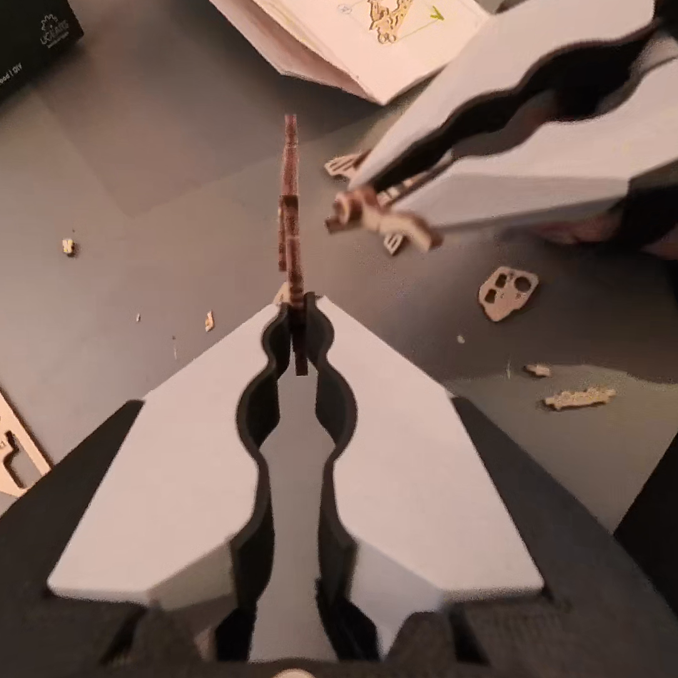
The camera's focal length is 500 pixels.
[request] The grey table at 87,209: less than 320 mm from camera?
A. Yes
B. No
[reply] A.
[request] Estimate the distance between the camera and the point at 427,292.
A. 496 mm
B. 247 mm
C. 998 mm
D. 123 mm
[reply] B.
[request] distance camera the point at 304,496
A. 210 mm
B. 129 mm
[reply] A.
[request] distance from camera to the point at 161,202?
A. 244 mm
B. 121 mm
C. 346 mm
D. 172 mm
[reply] A.
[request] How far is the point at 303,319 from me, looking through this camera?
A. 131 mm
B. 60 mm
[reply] A.
